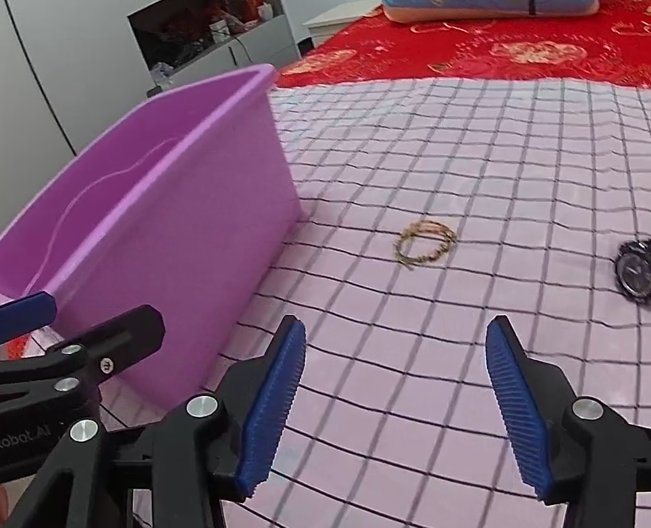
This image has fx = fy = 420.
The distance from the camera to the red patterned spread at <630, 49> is 0.648 m.
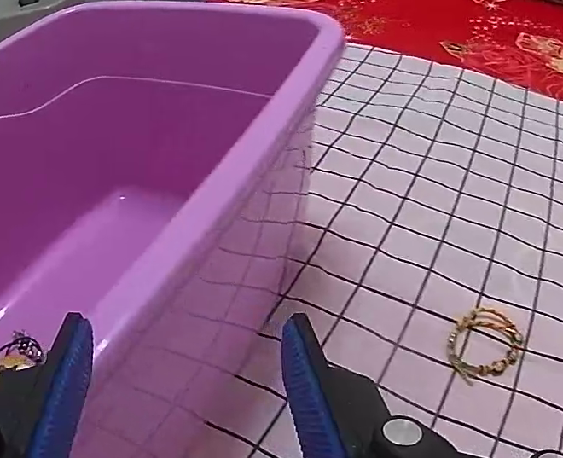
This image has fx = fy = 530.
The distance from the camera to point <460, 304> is 0.394 m.
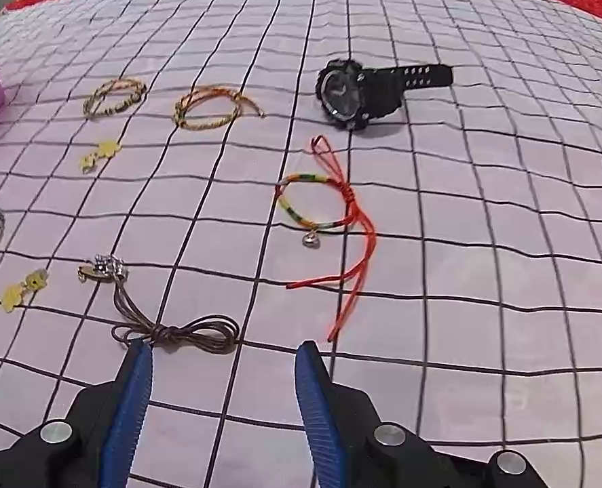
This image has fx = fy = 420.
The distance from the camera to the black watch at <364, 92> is 0.287 m.
